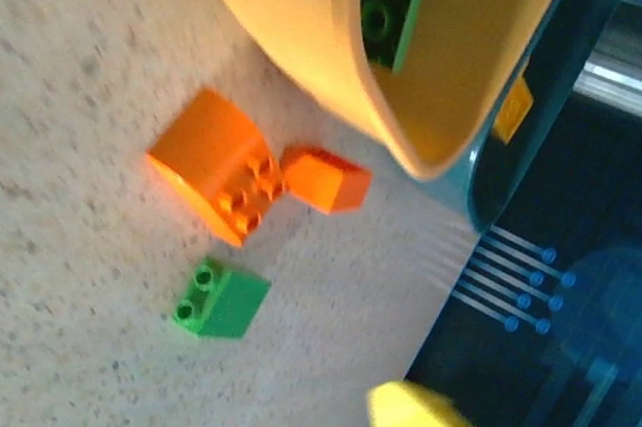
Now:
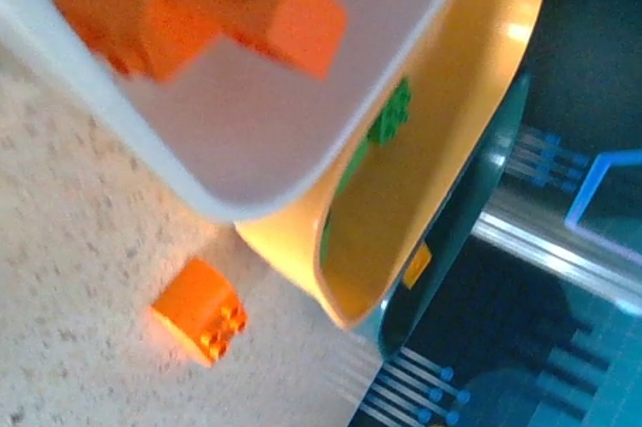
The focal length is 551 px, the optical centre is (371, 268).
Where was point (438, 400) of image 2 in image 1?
[539, 284]
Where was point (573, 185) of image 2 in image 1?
out of view
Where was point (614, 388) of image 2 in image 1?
out of view
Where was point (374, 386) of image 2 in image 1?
[467, 272]
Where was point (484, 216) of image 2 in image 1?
[593, 66]
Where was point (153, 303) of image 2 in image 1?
[149, 150]
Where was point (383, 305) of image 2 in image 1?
[471, 156]
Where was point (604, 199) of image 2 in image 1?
out of view
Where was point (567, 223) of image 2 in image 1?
out of view
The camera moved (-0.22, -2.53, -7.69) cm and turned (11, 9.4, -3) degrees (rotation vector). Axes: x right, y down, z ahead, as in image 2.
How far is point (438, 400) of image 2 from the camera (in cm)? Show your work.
Same point in image 1: (539, 284)
Lens distortion: small
Corrected for the turn = (539, 284) rotated by (-11, -9.4, 3) degrees = (443, 396)
Disparity in x = 443 - 438 = 5 px, too small to triangulate
Depth ≈ 86.4 cm
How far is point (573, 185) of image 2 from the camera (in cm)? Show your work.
Same point in image 1: out of view, so can't triangulate
Depth ≈ 71.0 cm
